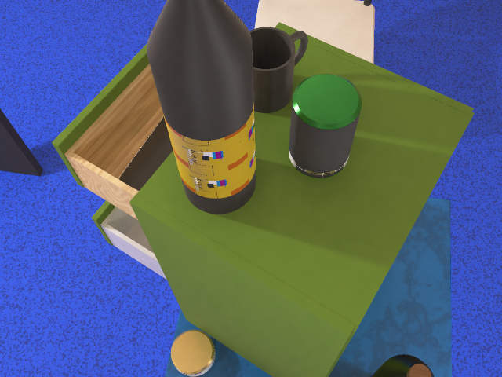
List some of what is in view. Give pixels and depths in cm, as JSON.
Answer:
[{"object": "mug", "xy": [271, 56], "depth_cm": 70.0}]

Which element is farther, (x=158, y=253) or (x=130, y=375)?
(x=130, y=375)

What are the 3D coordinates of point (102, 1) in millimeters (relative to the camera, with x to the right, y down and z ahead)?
(-755, -950, 2724)

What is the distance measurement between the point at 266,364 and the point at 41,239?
1410 mm

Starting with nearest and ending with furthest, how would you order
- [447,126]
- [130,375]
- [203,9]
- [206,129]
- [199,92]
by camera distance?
1. [203,9]
2. [199,92]
3. [206,129]
4. [447,126]
5. [130,375]

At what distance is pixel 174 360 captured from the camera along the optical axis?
103.3 centimetres

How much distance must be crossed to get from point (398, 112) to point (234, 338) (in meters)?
0.50

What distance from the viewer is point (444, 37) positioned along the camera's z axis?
2.56m

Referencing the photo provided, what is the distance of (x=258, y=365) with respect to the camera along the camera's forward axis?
1.04 metres

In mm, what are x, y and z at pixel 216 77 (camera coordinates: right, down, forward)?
(-28, -88, 424)

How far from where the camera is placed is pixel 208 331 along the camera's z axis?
1.06 meters

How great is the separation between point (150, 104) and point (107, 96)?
0.10 meters

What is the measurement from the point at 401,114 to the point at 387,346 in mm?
563

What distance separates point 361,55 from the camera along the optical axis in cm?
191.0

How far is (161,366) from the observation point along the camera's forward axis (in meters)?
1.86

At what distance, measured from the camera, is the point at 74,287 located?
2.00m

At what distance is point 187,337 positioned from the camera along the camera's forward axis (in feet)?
3.46

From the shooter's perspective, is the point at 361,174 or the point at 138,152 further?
the point at 138,152
